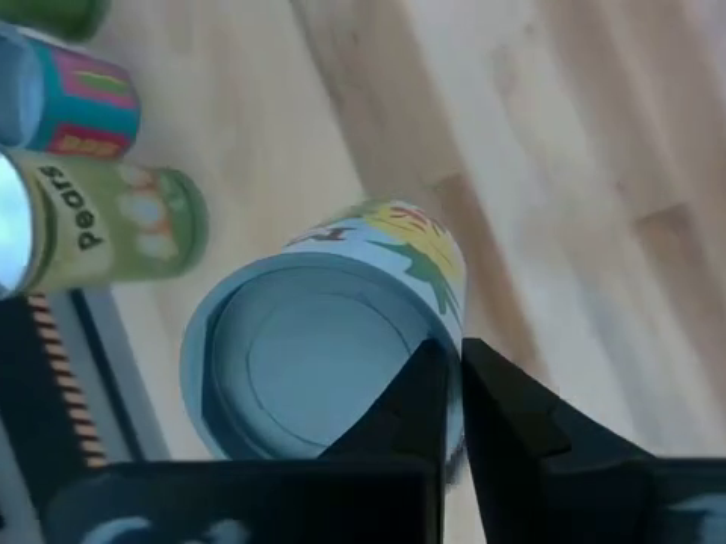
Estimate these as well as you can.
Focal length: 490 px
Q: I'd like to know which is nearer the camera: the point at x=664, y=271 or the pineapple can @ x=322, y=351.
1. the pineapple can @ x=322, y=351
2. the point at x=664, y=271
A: 1
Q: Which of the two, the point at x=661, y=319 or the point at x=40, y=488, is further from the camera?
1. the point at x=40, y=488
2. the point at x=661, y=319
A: 1
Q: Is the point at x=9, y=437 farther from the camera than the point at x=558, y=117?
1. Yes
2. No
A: 1
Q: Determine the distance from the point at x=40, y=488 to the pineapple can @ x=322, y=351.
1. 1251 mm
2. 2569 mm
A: 2
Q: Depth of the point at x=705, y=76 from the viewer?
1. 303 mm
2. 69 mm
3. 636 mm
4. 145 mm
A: 1
